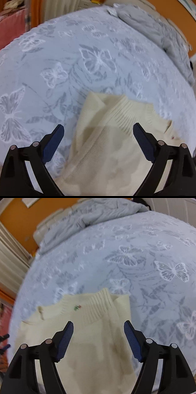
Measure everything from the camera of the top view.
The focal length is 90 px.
The depth of the cream knit sweater at [105, 150] is 161 mm.
From the lens, the point at [69, 86] is about 215 mm away.
The point at [42, 51] has a depth from the camera of 223 mm.
